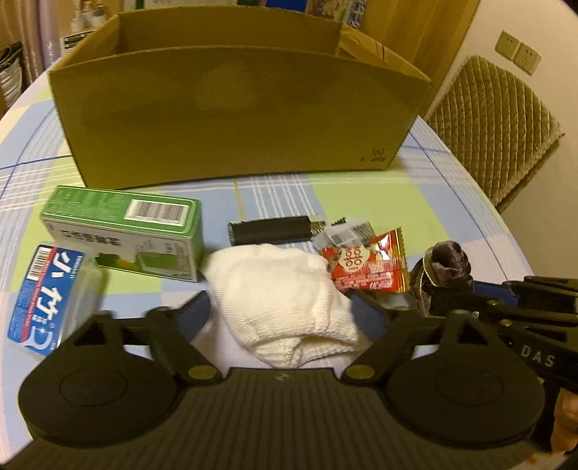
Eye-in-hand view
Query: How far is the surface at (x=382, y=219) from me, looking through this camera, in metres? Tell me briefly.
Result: Seen from the camera, the surface at (x=382, y=219) lies at a depth of 0.259m.
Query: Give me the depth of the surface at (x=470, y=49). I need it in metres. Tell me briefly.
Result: Looking through the camera, the surface at (x=470, y=49) is about 0.620m away.
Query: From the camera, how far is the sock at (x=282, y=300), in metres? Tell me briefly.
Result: Looking through the camera, the sock at (x=282, y=300) is about 0.138m away.
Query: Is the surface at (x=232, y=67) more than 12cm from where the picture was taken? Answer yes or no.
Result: yes
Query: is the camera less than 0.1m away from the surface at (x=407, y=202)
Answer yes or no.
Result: no
